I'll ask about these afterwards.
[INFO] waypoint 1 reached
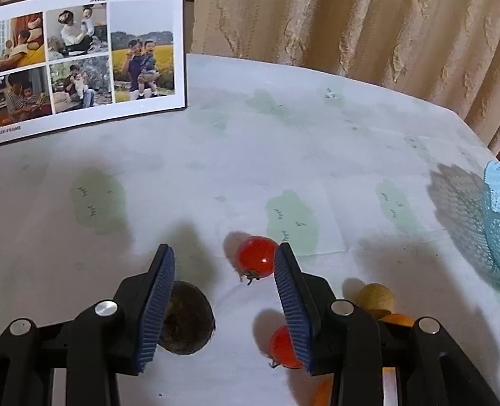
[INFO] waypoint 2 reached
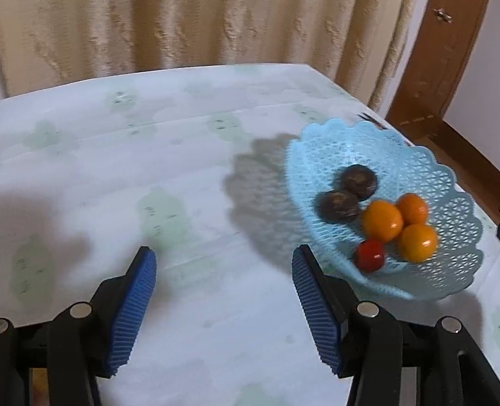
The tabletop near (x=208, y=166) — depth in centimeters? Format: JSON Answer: {"result_cm": 31.0}
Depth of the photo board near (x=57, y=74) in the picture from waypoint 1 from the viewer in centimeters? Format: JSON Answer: {"result_cm": 22.8}
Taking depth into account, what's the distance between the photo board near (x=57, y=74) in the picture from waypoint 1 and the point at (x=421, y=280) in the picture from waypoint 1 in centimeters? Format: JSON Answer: {"result_cm": 39.0}
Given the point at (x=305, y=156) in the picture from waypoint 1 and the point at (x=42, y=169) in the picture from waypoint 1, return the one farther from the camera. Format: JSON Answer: {"result": "point at (x=305, y=156) in the picture from waypoint 1"}
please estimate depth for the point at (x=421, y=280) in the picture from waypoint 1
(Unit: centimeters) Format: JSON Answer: {"result_cm": 22.4}
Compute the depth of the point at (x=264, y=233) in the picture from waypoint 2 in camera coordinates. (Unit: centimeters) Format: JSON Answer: {"result_cm": 26.2}
